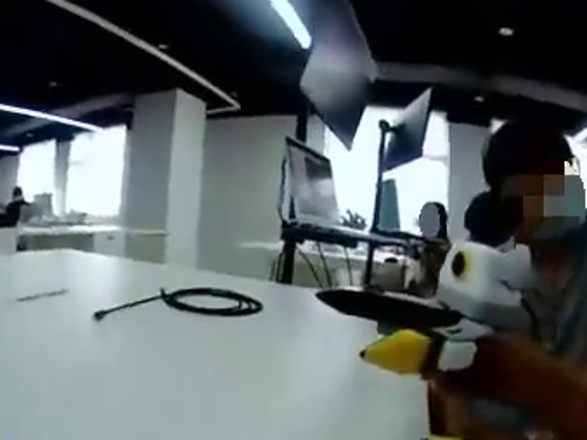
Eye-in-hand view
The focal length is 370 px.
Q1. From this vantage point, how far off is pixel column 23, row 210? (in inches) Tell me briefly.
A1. The distance between the lens and pixel column 23, row 210 is 151.0 inches.

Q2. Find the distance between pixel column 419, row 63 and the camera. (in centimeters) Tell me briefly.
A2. In this image, the depth of pixel column 419, row 63 is roughly 373.7 centimeters.

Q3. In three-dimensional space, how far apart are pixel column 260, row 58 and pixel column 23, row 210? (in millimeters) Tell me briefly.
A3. Measured in 3D, the distance from pixel column 260, row 58 to pixel column 23, row 210 is 3581 millimeters.

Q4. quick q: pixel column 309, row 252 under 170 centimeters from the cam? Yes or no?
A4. no

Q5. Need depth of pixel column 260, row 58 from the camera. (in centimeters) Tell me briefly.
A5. The distance between the lens and pixel column 260, row 58 is 398.8 centimeters.

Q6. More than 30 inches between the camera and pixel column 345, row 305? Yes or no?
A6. no

